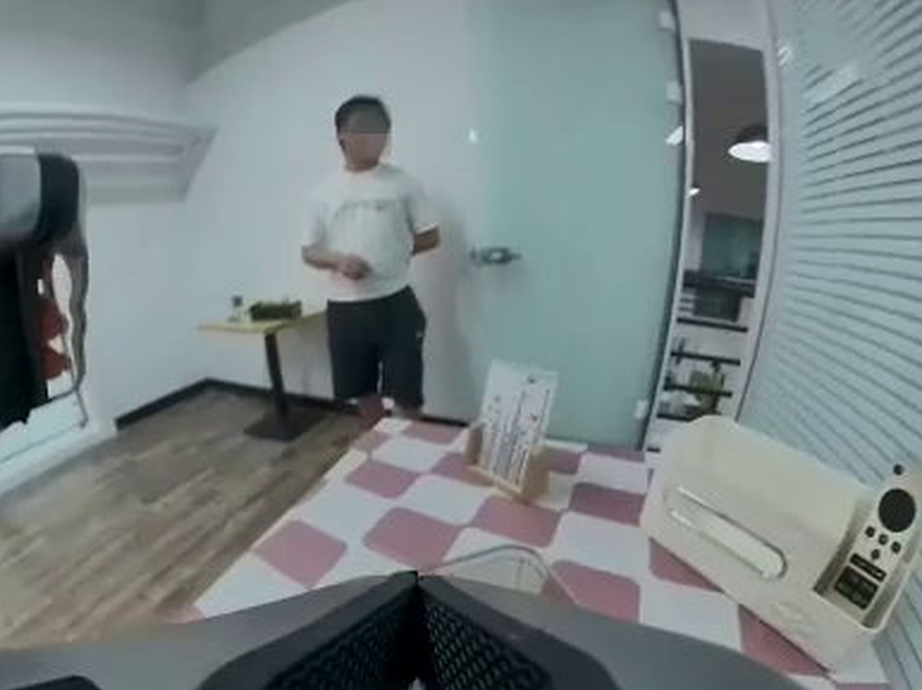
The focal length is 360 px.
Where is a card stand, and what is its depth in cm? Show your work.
Location: (509, 421)
Edge pixels: (503, 490), (517, 367)
Span in the image = sqrt((517 - 503)^2 + (490 - 367)^2) = 124 px
True span ≈ 15.2 cm
Depth = focal length * true span / span in the image = 360 * 15.2 / 124 = 44.1 cm
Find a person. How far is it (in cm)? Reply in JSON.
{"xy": [366, 237], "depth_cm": 130.4}
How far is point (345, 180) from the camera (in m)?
1.275
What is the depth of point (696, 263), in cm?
171.4
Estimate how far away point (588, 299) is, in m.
1.544
